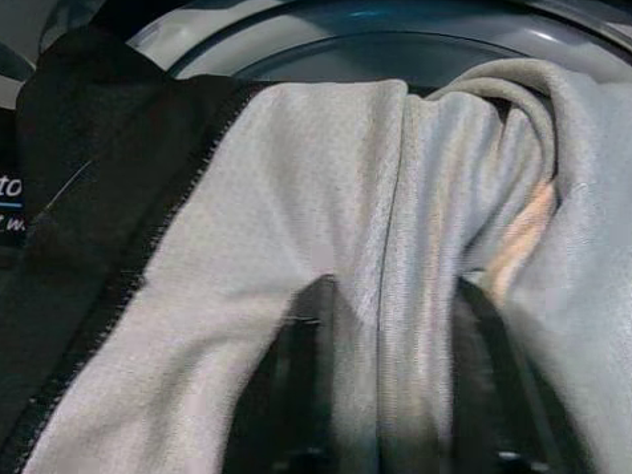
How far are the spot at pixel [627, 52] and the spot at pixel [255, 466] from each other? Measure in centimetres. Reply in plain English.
Between the spot at pixel [627, 52] and the spot at pixel [255, 466], the distance is 43.1 cm.

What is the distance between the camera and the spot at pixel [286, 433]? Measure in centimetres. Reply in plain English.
From the lens, the spot at pixel [286, 433] is about 7.5 cm away.

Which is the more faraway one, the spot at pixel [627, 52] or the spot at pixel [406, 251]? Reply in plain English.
Between the spot at pixel [627, 52] and the spot at pixel [406, 251], the one lying at greater depth is the spot at pixel [627, 52].

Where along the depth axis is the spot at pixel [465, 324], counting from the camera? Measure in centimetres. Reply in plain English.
Looking through the camera, the spot at pixel [465, 324] is about 9.6 cm away.

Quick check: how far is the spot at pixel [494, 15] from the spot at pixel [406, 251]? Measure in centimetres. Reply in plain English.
In the real scene, the spot at pixel [494, 15] and the spot at pixel [406, 251] are separated by 39.8 cm, point to point.

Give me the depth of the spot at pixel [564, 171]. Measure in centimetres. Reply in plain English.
The spot at pixel [564, 171] lies at roughly 11.1 cm from the camera.

